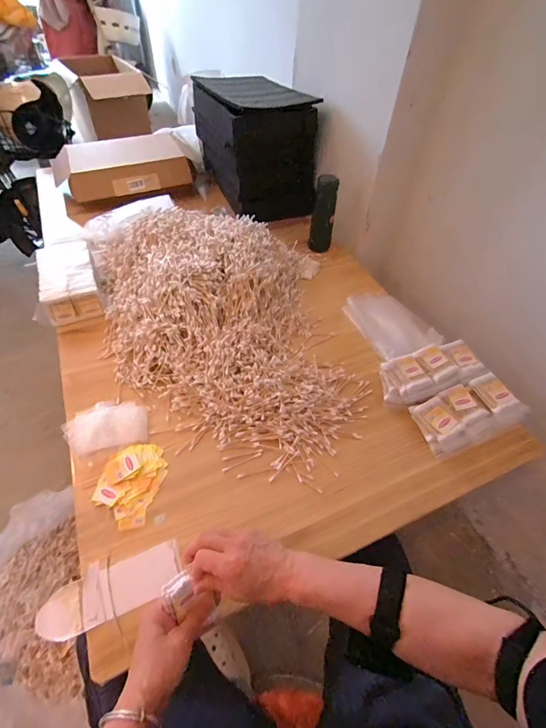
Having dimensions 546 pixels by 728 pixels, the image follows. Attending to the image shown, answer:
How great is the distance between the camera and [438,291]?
0.952 meters

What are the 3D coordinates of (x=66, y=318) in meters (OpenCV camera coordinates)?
(-0.444, -0.098, 0.777)

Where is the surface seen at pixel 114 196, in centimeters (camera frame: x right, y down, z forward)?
(-48.8, -51.4, 110.9)

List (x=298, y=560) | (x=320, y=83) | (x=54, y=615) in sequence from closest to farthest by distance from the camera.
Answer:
(x=298, y=560) < (x=54, y=615) < (x=320, y=83)

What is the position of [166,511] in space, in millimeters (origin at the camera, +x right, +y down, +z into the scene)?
(-165, 228, 556)

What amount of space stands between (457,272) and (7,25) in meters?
2.468

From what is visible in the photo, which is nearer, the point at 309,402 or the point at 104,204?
the point at 309,402

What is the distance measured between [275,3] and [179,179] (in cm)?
110.3

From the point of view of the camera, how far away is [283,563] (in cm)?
40.0

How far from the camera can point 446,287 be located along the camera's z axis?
0.934 metres

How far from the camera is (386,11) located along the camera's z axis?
65.1cm

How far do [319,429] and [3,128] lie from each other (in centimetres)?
167.2

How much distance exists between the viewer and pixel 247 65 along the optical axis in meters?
1.823

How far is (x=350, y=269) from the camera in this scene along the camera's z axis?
34.17 inches

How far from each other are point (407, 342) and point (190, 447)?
0.463m

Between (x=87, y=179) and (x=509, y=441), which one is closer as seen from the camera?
(x=509, y=441)

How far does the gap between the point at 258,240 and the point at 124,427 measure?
0.484 meters

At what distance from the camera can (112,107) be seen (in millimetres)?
2096

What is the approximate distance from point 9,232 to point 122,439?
5.059ft

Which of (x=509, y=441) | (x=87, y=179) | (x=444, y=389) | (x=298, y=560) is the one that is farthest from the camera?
(x=87, y=179)

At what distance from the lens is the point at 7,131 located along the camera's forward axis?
54.34 inches

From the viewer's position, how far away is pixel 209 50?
1.939m

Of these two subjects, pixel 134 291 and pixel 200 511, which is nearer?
pixel 200 511
